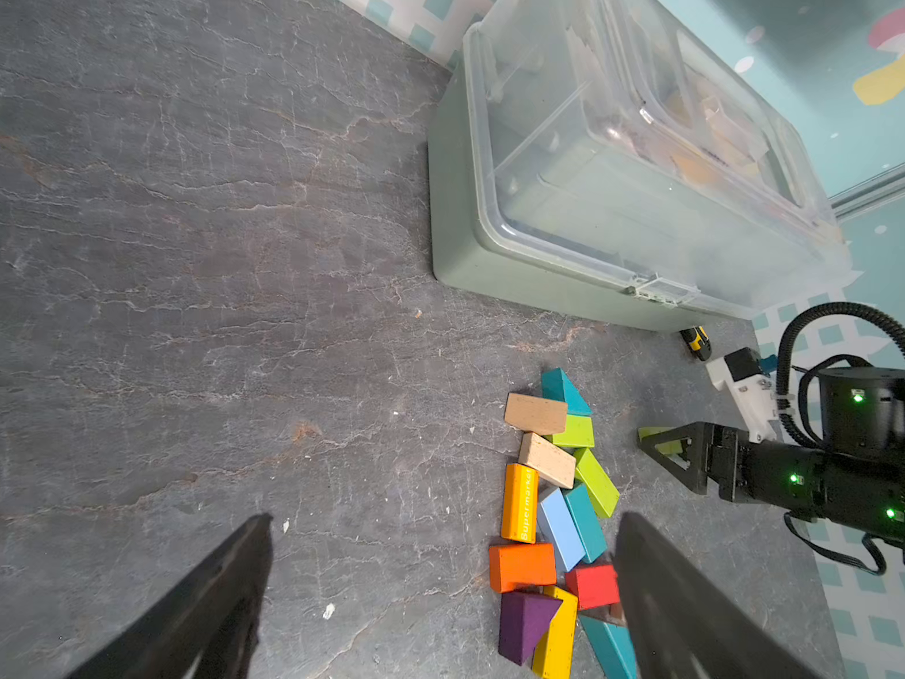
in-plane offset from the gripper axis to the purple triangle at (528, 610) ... Right by 7 cm, down by 23 cm
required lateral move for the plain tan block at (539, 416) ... Right
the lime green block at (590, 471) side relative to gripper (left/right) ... Right
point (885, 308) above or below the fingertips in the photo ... Above
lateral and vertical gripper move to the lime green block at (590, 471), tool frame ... Right by 15 cm, down by 22 cm
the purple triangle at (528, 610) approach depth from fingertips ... 11 cm
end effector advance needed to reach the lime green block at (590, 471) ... 23 cm
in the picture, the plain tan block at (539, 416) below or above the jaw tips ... Above
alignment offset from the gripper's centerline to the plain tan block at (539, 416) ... Right by 9 cm, down by 15 cm
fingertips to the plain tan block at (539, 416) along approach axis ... 23 cm
